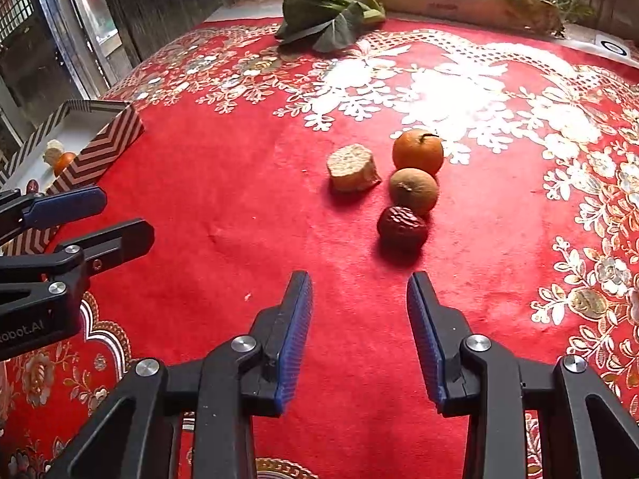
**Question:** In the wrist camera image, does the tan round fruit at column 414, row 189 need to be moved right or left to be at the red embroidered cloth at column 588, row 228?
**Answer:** right

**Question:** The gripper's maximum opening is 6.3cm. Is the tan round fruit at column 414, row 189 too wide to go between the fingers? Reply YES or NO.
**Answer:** NO

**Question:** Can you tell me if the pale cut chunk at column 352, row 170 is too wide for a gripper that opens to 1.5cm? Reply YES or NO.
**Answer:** YES

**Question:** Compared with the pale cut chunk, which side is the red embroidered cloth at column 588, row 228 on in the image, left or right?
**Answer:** right

